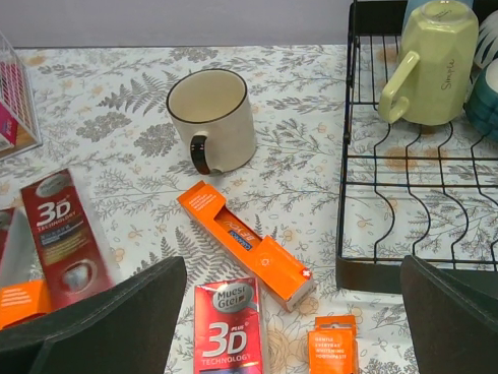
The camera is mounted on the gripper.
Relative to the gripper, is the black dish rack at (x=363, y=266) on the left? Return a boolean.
False

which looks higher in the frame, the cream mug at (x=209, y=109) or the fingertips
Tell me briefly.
In the frame, the cream mug at (x=209, y=109) appears higher than the fingertips.

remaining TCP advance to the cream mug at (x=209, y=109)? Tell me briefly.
Looks like 30.9 cm.

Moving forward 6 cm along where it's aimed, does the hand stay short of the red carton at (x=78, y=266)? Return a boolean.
True

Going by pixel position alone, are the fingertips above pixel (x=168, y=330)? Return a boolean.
True.

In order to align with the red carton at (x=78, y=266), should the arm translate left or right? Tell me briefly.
The red carton at (x=78, y=266)? left.

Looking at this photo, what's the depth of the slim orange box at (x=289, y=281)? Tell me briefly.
I'd say 35.3 cm.

